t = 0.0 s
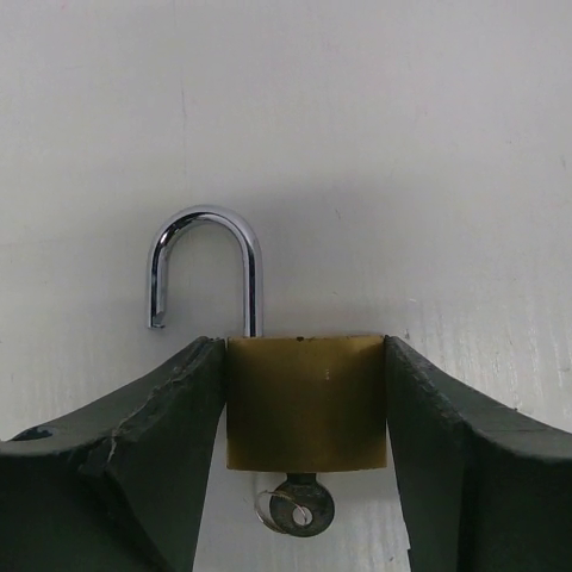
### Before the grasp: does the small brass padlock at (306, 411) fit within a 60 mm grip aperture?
yes

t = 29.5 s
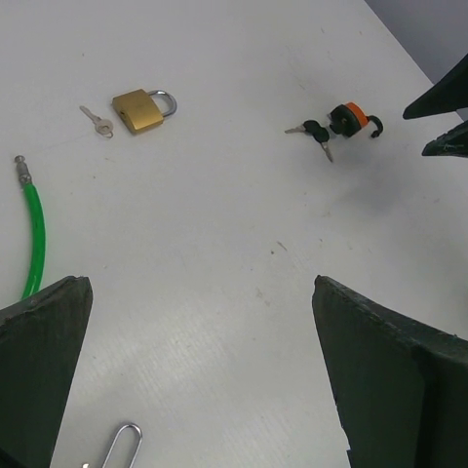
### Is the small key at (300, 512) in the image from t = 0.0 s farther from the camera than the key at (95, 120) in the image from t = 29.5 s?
no

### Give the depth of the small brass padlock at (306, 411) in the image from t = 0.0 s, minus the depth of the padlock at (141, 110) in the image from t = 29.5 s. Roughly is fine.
-299 mm

